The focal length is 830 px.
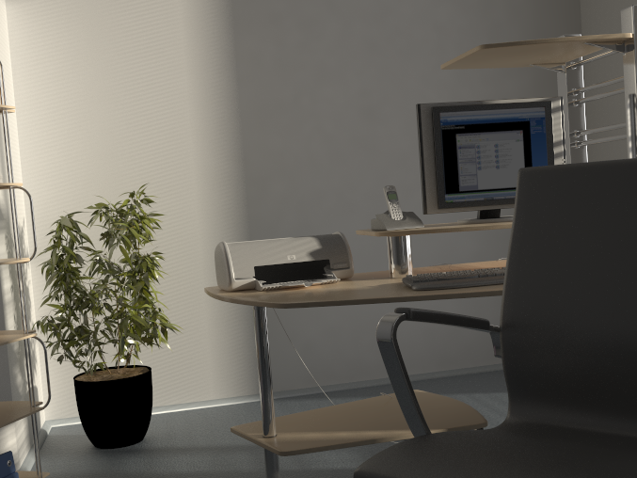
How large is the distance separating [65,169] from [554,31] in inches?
106

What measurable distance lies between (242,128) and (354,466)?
6.24ft

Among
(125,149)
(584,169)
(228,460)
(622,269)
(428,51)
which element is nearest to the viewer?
(622,269)

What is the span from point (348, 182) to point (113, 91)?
1.25m

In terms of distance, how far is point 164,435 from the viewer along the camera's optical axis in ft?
12.5

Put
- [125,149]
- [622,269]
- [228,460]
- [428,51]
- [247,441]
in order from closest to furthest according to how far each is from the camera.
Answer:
1. [622,269]
2. [228,460]
3. [247,441]
4. [125,149]
5. [428,51]

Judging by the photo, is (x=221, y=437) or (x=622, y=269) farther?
(x=221, y=437)

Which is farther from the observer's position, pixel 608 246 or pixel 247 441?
pixel 247 441

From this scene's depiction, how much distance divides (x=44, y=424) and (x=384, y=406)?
6.46 feet

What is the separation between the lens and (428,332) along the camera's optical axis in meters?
4.51

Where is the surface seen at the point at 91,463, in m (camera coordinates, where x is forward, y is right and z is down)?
(3.47, -0.92, 0.92)

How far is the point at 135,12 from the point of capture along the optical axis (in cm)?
417

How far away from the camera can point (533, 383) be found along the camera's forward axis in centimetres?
175

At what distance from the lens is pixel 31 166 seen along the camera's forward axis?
13.5 feet

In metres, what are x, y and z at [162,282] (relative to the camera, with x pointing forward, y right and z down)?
(4.24, -0.78, 0.22)

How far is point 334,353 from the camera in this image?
4.41 m

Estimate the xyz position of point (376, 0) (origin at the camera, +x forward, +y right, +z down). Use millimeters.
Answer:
(4396, 308, -1254)

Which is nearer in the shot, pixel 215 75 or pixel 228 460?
pixel 228 460

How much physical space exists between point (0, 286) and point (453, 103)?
1.88 meters

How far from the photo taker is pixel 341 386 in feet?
14.4

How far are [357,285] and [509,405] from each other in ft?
2.90

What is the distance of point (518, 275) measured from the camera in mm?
1775

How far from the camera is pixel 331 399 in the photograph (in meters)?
4.21
